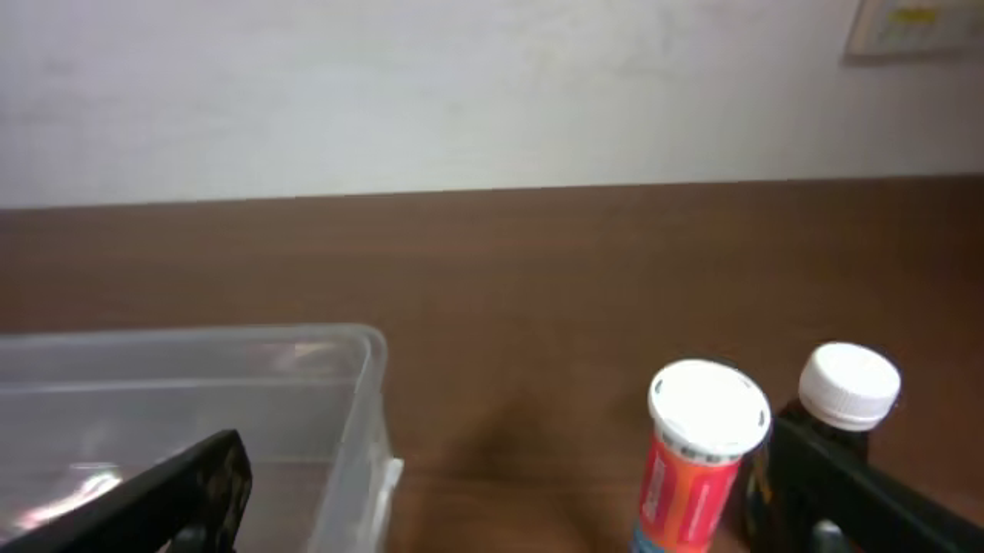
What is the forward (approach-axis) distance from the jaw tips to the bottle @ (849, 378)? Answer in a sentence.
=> Along the gripper's pointing direction, the bottle @ (849, 378) lies ahead of the fingertips by 83 millimeters.
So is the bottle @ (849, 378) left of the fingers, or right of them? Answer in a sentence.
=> Relative to the end effector, the bottle @ (849, 378) falls on the right.
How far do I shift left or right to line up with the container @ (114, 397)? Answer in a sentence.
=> The arm's lateral step to align the jaws with the container @ (114, 397) is 209 millimeters to the left.
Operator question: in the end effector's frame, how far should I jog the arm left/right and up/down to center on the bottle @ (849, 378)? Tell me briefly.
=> You'd move 136 millimeters to the right and 42 millimeters down.
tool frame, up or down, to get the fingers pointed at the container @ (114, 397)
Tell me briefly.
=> You'd move down.
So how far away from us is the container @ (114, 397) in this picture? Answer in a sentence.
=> The range from the camera to the container @ (114, 397) is 275 millimeters.
